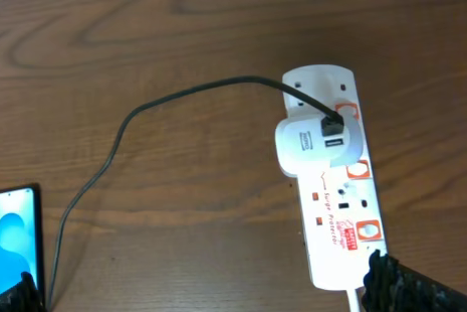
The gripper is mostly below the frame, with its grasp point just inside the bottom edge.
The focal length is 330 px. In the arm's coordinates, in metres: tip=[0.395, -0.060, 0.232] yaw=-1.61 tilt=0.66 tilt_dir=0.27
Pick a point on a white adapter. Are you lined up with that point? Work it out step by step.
White adapter: pixel (323, 157)
Spot straight below the gripper: (249, 261)
Error right in the picture ≈ 0.067 m
Error up in the picture ≈ 0.087 m
Picture right, in the arm's axes = (cos(yaw), sin(yaw)) = (cos(-1.61), sin(-1.61)) = (-0.039, -0.999)
Picture up, in the arm's axes = (-sin(yaw), cos(yaw)) = (0.999, -0.039)
Move = error right × picture right + error up × picture up = 0.067 × (-0.039, -0.999) + 0.087 × (0.999, -0.039) = (0.084, -0.070) m
Goal = tip + move = (0.395, -0.060) + (0.084, -0.070) = (0.479, -0.130) m
Distance to move = √(0.084² + (-0.070)²) = 0.109 m
Lined up (within 0.02 m)? 0.109 ≥ 0.02, so no
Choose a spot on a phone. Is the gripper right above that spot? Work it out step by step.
Phone: pixel (13, 205)
Spot straight below the gripper: (249, 261)
Error right in the picture ≈ -0.281 m
Error up in the picture ≈ 0.061 m
Picture right, in the arm's axes = (cos(yaw), sin(yaw)) = (cos(-1.61), sin(-1.61)) = (-0.039, -0.999)
Picture up, in the arm's axes = (-sin(yaw), cos(yaw)) = (0.999, -0.039)
Move = error right × picture right + error up × picture up = -0.281 × (-0.039, -0.999) + 0.061 × (0.999, -0.039) = (0.072, 0.278) m
Goal = tip + move = (0.395, -0.060) + (0.072, 0.278) = (0.467, 0.218) m
Distance to move = √(0.072² + 0.278²) = 0.287 m
Lined up (within 0.02 m)? 0.287 ≥ 0.02, so no
